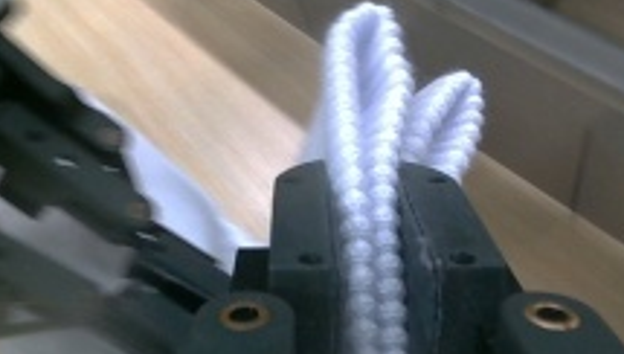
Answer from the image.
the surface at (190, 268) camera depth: 17 cm
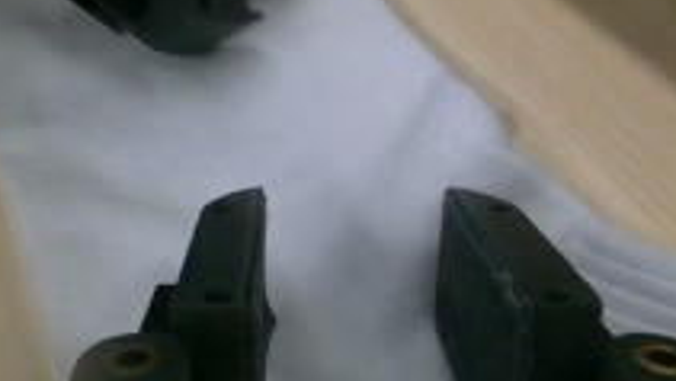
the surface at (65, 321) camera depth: 13 cm
